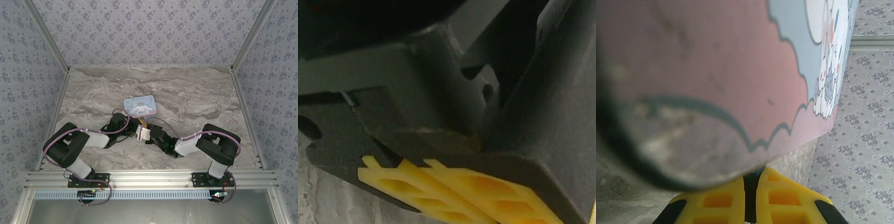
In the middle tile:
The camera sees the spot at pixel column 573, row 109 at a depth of 63 mm.
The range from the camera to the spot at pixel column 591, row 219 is 74 mm.
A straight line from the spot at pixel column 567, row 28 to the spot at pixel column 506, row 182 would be 36 mm long.
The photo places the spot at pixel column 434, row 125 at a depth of 51 mm.
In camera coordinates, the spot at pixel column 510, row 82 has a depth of 64 mm.
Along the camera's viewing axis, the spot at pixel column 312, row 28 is 55 mm out.
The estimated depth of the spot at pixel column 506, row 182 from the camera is 62 mm.
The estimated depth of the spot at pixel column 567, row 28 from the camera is 75 mm.
